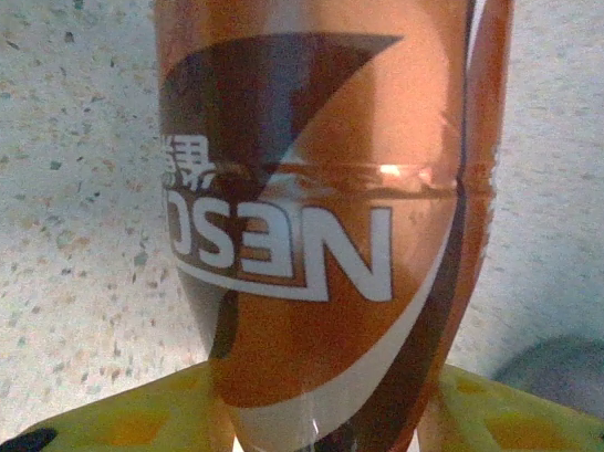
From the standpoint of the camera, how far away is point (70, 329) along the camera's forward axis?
0.457 feet

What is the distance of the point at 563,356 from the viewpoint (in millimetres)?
219

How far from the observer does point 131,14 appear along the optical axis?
5.67 inches

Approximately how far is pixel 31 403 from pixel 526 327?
231 millimetres

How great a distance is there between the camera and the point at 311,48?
0.055m

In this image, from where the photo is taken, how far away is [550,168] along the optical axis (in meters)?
0.238

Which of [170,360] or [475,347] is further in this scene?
[475,347]

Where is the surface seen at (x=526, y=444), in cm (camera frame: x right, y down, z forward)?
(3.7, 3.6, 6.8)

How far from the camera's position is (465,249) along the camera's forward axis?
0.067 meters

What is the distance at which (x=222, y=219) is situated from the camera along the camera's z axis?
0.064 meters

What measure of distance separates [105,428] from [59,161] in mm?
97

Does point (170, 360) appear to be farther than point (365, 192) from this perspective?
Yes

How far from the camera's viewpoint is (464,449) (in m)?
0.059

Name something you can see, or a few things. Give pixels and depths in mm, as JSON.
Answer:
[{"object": "speckled table", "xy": [43, 132], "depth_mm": 135}, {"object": "brown Nescafe bottle", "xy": [320, 188], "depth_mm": 59}]

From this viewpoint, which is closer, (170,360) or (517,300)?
(170,360)

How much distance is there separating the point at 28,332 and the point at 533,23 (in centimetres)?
27.2

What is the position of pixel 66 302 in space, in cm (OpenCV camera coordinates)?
(-7.5, 2.4, 13.9)

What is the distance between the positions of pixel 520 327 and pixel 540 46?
156mm
